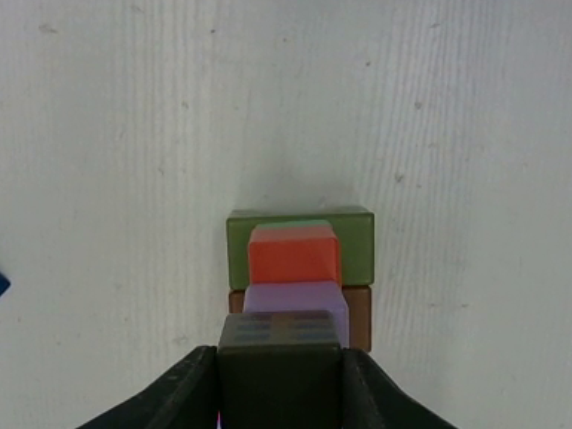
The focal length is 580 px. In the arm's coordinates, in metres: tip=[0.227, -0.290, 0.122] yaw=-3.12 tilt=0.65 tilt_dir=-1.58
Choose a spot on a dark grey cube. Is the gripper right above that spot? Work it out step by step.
Dark grey cube: pixel (280, 401)
Going straight down, the gripper lands at: (274, 389)
Offset right in the picture ≈ 0.001 m
Offset up in the picture ≈ -0.001 m
Picture right, in the arm's axes = (cos(yaw), sin(yaw)) = (cos(-3.12), sin(-3.12)) = (-1.000, -0.022)
Picture up, in the arm's axes = (-sin(yaw), cos(yaw)) = (0.022, -1.000)
Move = offset right * picture right + offset up * picture up = 0.001 * (-1.000, -0.022) + (-0.001) * (0.022, -1.000) = (-0.001, 0.001) m
New position = tip + move = (0.227, -0.290) + (-0.001, 0.001) = (0.226, -0.289) m
Length of the move = sqrt((-0.001)^2 + 0.001^2) = 0.001 m
Lined up (within 0.02 m)? 0.001 < 0.02, so yes
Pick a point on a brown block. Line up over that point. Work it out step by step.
Brown block: pixel (361, 316)
Going straight down, the gripper lands at: (274, 389)
Offset right in the picture ≈ 0.035 m
Offset up in the picture ≈ -0.003 m
Picture right, in the arm's axes = (cos(yaw), sin(yaw)) = (cos(-3.12), sin(-3.12)) = (-1.000, -0.022)
Picture up, in the arm's axes = (-sin(yaw), cos(yaw)) = (0.022, -1.000)
Move = offset right * picture right + offset up * picture up = 0.035 * (-1.000, -0.022) + (-0.003) * (0.022, -1.000) = (-0.035, 0.002) m
New position = tip + move = (0.227, -0.290) + (-0.035, 0.002) = (0.192, -0.288) m
Length of the move = sqrt((-0.035)^2 + 0.002^2) = 0.035 m
Lined up already (within 0.02 m)? 0.035 >= 0.02, so no
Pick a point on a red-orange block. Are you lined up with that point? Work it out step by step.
Red-orange block: pixel (294, 253)
Going straight down, the gripper lands at: (274, 389)
Offset right in the picture ≈ 0.006 m
Offset up in the picture ≈ 0.029 m
Picture right, in the arm's axes = (cos(yaw), sin(yaw)) = (cos(-3.12), sin(-3.12)) = (-1.000, -0.022)
Picture up, in the arm's axes = (-sin(yaw), cos(yaw)) = (0.022, -1.000)
Move = offset right * picture right + offset up * picture up = 0.006 * (-1.000, -0.022) + 0.029 * (0.022, -1.000) = (-0.005, -0.029) m
New position = tip + move = (0.227, -0.290) + (-0.005, -0.029) = (0.222, -0.319) m
Length of the move = sqrt((-0.005)^2 + (-0.029)^2) = 0.029 m
Lined up (within 0.02 m)? 0.029 >= 0.02, so no
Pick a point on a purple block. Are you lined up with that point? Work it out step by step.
Purple block: pixel (294, 299)
Going straight down, the gripper lands at: (274, 389)
Offset right in the picture ≈ 0.005 m
Offset up in the picture ≈ 0.017 m
Picture right, in the arm's axes = (cos(yaw), sin(yaw)) = (cos(-3.12), sin(-3.12)) = (-1.000, -0.022)
Picture up, in the arm's axes = (-sin(yaw), cos(yaw)) = (0.022, -1.000)
Move = offset right * picture right + offset up * picture up = 0.005 * (-1.000, -0.022) + 0.017 * (0.022, -1.000) = (-0.005, -0.017) m
New position = tip + move = (0.227, -0.290) + (-0.005, -0.017) = (0.222, -0.307) m
Length of the move = sqrt((-0.005)^2 + (-0.017)^2) = 0.018 m
Lined up (within 0.02 m)? 0.018 < 0.02, so yes
